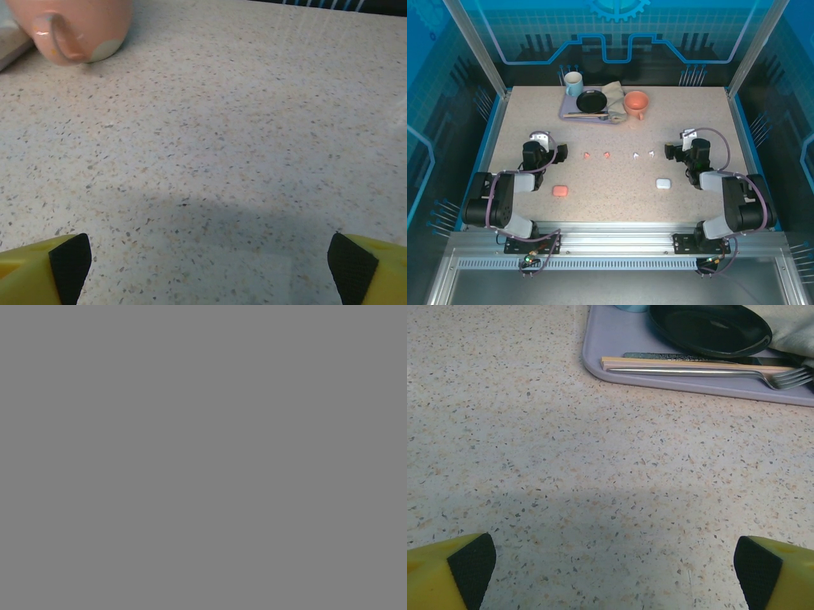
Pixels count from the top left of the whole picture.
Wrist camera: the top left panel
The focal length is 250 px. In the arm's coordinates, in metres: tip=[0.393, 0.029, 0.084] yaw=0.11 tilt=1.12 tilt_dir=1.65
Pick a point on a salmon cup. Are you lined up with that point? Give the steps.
Salmon cup: pixel (83, 22)
Spot straight below the gripper: (202, 285)
Gap right in the image ≈ -0.108 m
Gap up in the image ≈ 0.199 m
Image right, in the arm's axes = (cos(yaw), sin(yaw)) = (cos(0.11), sin(0.11)) = (0.994, 0.110)
Image up, in the arm's axes = (-sin(yaw), cos(yaw)) = (-0.110, 0.994)
Move = gap right × image right + gap up × image up = -0.108 × (0.994, 0.110) + 0.199 × (-0.110, 0.994) = (-0.129, 0.186) m
Target = tip + move = (0.393, 0.029) + (-0.129, 0.186) = (0.264, 0.215) m
Distance to move = √((-0.129)² + 0.186²) = 0.226 m
Lined up (within 0.02 m)? 0.226 ≥ 0.02, so no
